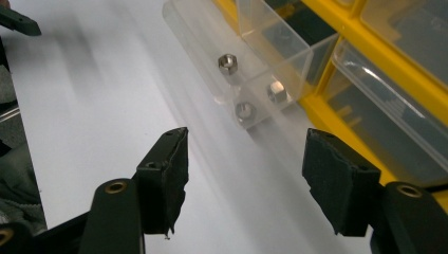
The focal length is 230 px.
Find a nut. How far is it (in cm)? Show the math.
Location: (227, 64)
Edge pixels: (227, 54), (227, 74)
Size in pixels = 74 - 54 = 20 px
Physical size ≈ 2.2 cm
Distance from the camera = focal length × physical size / size in pixels = 230 × 2.2 / 20 = 25.3 cm
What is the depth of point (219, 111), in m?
0.27
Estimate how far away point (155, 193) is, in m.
0.07
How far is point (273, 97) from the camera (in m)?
0.21
